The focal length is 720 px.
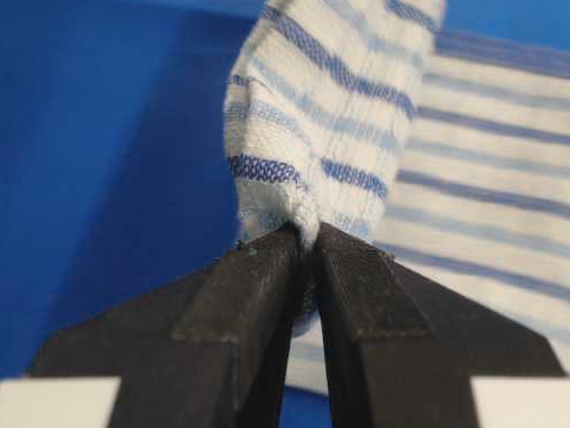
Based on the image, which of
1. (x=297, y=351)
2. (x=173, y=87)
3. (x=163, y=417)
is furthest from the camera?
(x=173, y=87)

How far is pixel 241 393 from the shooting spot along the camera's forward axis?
94mm

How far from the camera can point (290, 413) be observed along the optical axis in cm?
21.1

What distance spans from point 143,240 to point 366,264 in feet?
0.424

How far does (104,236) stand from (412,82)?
0.116 metres

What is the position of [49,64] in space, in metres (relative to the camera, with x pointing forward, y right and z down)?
(0.280, -0.090, -0.057)

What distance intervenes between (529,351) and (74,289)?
7.01 inches

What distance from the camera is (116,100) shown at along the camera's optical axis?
10.56 inches

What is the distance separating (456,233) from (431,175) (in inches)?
0.87

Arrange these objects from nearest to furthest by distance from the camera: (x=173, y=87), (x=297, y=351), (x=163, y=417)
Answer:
(x=163, y=417) → (x=297, y=351) → (x=173, y=87)

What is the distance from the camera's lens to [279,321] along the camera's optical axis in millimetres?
129

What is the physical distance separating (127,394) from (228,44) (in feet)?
0.696

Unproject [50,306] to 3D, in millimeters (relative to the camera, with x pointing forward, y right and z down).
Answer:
(235, -76, 30)

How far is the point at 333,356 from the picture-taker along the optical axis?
12.7 cm

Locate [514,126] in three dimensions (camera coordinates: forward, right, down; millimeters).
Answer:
(245, 78, -30)

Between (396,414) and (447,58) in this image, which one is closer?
(396,414)

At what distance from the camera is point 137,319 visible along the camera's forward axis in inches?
3.87

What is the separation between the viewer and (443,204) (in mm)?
235

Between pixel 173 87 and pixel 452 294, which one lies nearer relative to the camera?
pixel 452 294

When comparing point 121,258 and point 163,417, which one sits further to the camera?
point 121,258

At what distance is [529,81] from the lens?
9.92 inches

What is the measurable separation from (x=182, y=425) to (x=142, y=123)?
0.200 meters

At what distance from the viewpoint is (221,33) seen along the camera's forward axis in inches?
10.88
